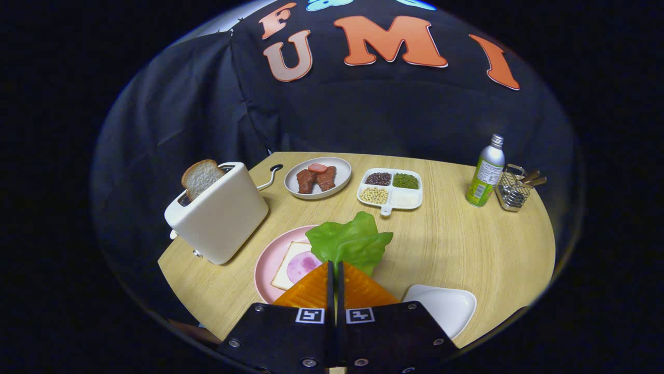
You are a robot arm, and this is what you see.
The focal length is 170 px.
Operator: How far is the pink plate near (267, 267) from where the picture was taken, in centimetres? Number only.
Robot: 26.7
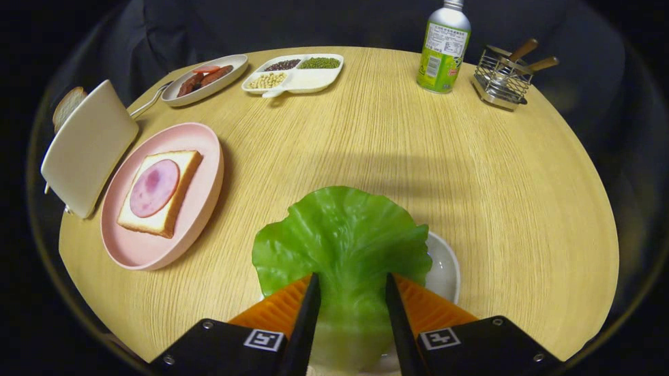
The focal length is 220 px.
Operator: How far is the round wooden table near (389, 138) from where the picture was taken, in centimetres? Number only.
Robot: 24.0
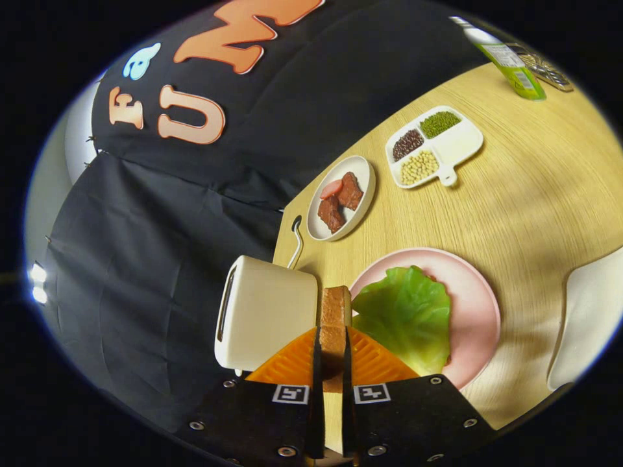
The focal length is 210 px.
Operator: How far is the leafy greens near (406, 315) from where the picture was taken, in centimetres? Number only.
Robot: 17.6
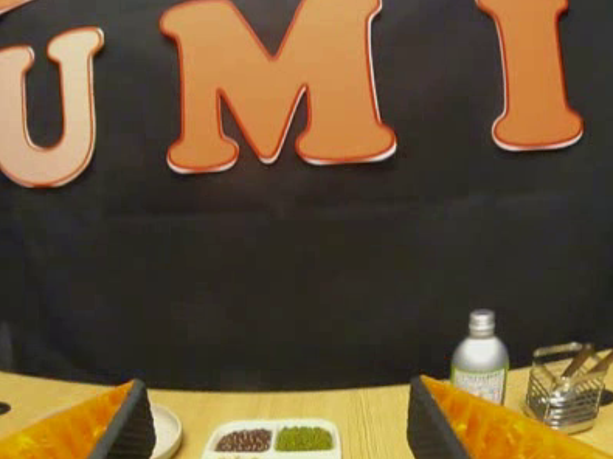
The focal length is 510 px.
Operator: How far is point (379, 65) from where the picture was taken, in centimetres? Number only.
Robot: 75.8
